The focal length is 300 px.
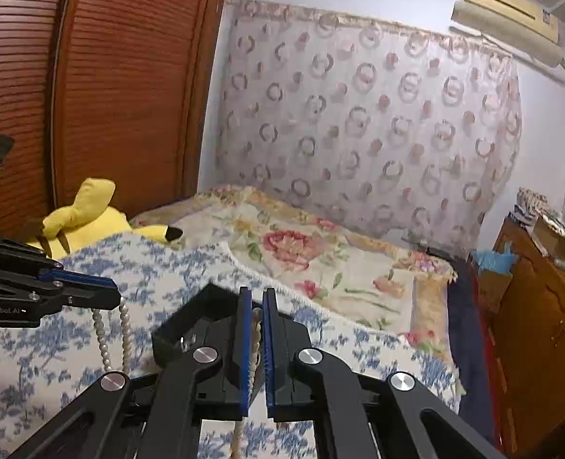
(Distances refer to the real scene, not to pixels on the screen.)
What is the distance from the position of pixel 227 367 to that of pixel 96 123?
108.0 cm

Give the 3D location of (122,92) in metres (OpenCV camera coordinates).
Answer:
(-0.592, -0.517, 0.905)

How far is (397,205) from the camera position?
2.042m

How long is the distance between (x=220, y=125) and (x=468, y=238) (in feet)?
7.051

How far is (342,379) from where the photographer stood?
7.1 centimetres

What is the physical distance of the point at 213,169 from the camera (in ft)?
8.111

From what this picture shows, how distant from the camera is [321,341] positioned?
41.2cm

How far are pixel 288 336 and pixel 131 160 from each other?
1.209m

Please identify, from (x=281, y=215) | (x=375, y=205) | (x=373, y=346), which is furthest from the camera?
(x=375, y=205)

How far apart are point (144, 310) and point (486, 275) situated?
180.3cm

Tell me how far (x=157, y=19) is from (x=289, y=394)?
1.307m

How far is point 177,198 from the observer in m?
1.488

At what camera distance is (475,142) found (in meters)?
1.659

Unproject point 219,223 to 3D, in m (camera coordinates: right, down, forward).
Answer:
(-0.269, -0.026, 1.252)

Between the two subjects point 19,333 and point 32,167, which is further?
point 32,167

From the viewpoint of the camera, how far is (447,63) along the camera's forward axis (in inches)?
61.63

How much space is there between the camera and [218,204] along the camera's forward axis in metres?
1.394

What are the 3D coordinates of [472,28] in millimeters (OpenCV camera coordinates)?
(1383, -1387, 1389)

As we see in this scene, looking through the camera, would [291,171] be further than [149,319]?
Yes

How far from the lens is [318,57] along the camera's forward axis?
1871 millimetres

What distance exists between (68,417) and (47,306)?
0.118m

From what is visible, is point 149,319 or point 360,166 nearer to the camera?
point 149,319

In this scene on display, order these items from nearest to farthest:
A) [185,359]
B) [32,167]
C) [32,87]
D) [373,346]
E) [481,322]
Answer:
1. [185,359]
2. [373,346]
3. [32,87]
4. [32,167]
5. [481,322]
